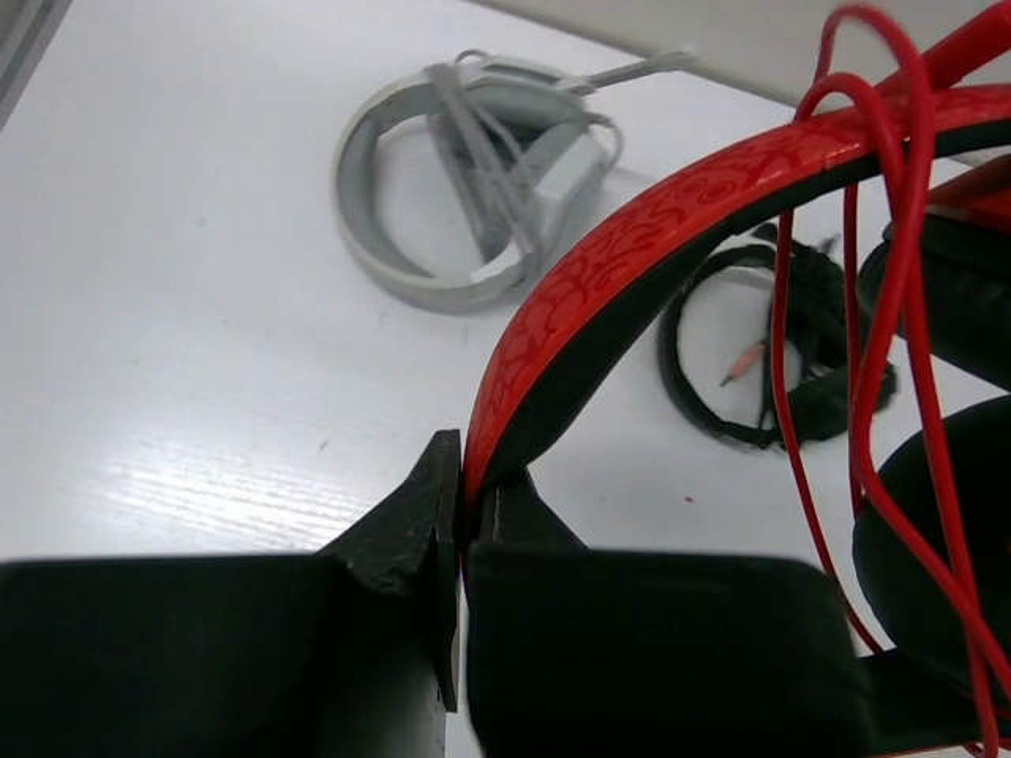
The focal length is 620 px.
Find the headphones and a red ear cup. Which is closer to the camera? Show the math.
Headphones: at (525, 161), depth ≈ 41.7 cm
Red ear cup: at (904, 596), depth ≈ 15.5 cm
Compare the depths: 15.5 < 41.7
Answer: red ear cup
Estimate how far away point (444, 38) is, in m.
0.545
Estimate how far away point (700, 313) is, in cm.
51.8
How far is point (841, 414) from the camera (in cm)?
44.8
